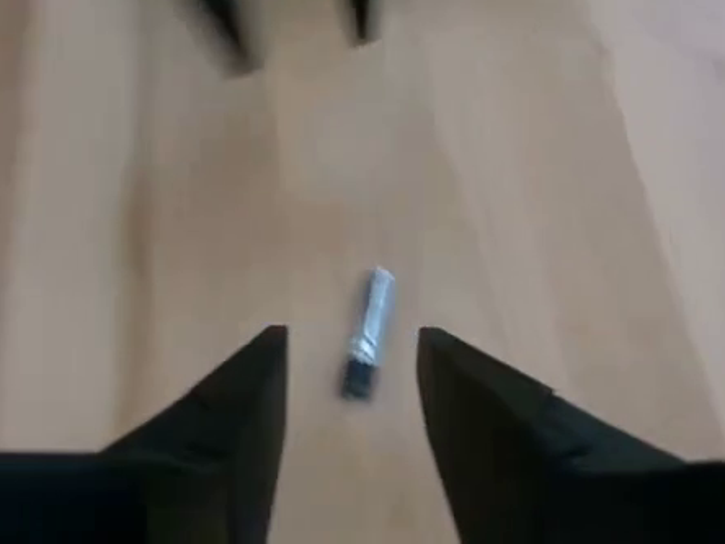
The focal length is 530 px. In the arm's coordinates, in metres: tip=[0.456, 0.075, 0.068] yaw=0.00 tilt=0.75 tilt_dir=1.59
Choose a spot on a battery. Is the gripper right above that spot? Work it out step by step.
Battery: pixel (371, 332)
Going straight down, the gripper lands at: (343, 390)
Error right in the picture ≈ 0.009 m
Error up in the picture ≈ 0.019 m
Picture right, in the arm's axes = (cos(yaw), sin(yaw)) = (cos(0.00), sin(0.00)) = (1.000, 0.000)
Picture up, in the arm's axes = (-sin(yaw), cos(yaw)) = (0.000, 1.000)
Move = error right × picture right + error up × picture up = 0.009 × (1.000, 0.000) + 0.019 × (0.000, 1.000) = (0.009, 0.019) m
Target = tip + move = (0.456, 0.075) + (0.009, 0.019) = (0.465, 0.094) m
Length of the move = √(0.009² + 0.019²) = 0.021 m
Lined up (within 0.02 m)? 0.021 ≥ 0.02, so no
